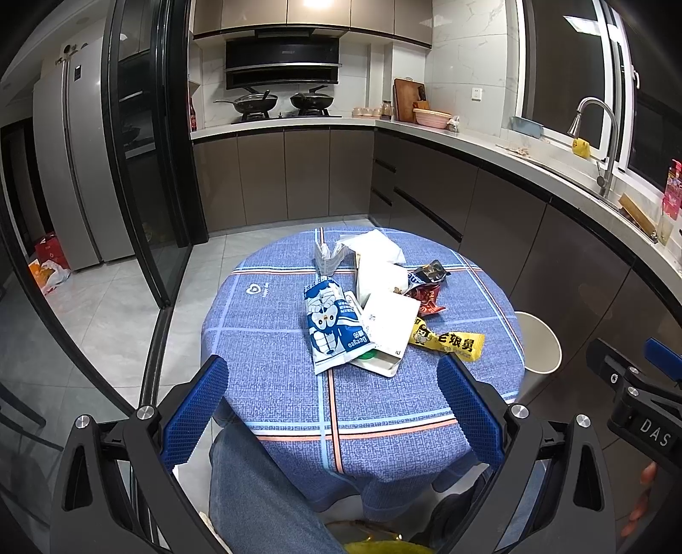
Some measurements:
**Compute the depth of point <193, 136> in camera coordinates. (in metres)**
1.30

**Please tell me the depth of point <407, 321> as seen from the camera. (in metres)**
0.36

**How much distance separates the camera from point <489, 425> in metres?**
0.06

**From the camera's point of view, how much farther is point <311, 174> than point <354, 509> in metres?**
1.30

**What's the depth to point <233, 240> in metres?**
1.77

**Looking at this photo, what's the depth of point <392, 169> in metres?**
1.50

